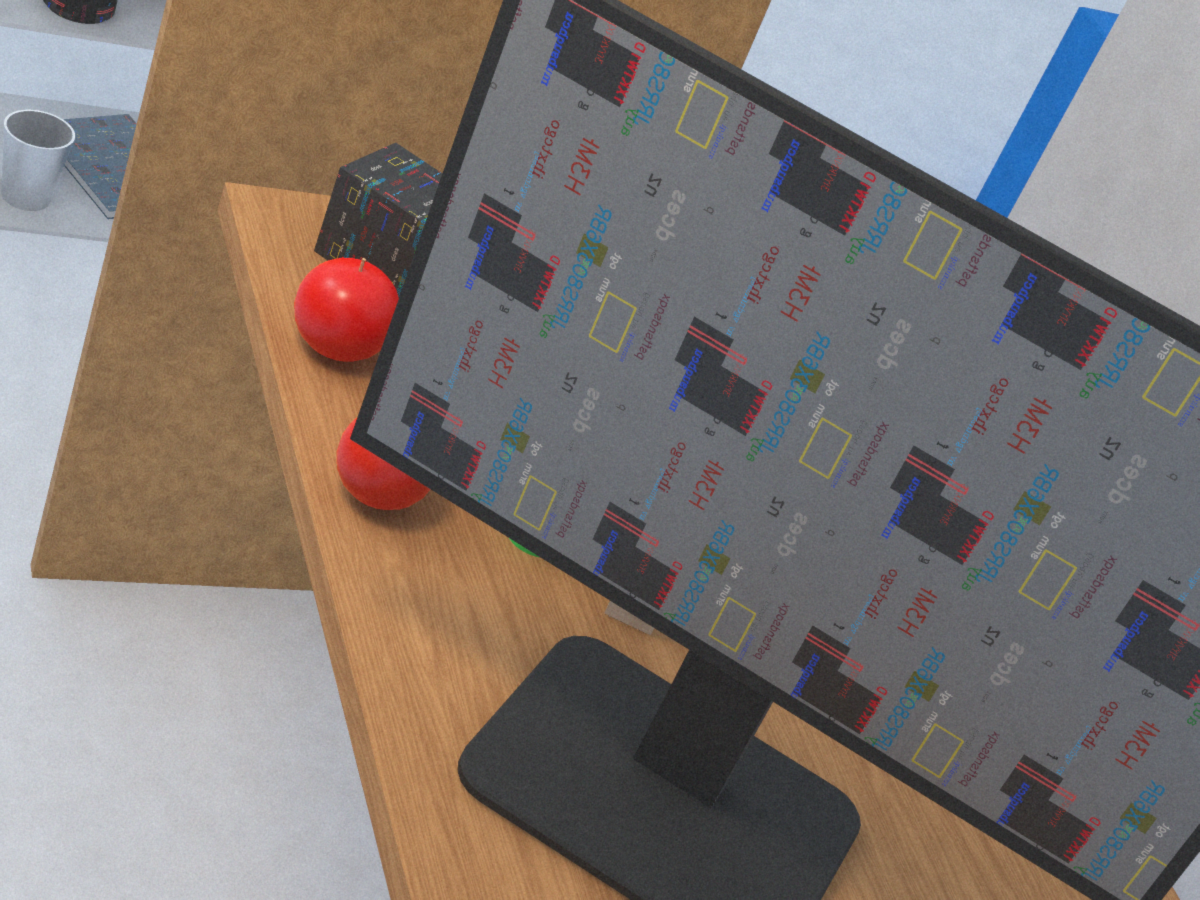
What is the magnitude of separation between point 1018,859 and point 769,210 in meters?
0.500

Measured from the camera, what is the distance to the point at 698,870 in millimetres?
1183

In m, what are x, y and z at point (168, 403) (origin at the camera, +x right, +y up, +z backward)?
(-0.429, 0.046, -2.044)

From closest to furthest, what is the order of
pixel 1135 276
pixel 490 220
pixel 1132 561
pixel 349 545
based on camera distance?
pixel 1132 561
pixel 490 220
pixel 349 545
pixel 1135 276

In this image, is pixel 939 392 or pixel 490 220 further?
pixel 490 220

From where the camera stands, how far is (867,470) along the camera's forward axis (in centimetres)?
106.6

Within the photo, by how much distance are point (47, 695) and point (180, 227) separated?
0.493m

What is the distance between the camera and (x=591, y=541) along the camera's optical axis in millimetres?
1164

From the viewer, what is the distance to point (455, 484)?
3.901ft

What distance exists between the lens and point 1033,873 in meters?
1.293

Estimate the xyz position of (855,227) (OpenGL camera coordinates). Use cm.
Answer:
(12.5, 10.9, -100.9)

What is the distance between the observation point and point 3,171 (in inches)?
102.62

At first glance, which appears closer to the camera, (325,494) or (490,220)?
(490,220)

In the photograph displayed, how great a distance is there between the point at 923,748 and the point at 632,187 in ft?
1.136

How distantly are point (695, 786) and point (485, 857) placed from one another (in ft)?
0.473

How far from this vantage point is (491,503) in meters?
1.184

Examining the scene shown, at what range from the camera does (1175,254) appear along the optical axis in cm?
164.7

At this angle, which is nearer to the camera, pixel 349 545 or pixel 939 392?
pixel 939 392

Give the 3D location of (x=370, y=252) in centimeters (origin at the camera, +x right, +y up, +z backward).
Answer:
(-17.0, 14.6, -152.2)

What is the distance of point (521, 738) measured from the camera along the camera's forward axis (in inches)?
47.88

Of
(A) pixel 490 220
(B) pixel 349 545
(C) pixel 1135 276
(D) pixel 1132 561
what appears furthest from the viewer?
(C) pixel 1135 276

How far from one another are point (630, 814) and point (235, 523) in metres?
1.068

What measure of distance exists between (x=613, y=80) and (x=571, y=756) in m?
0.413
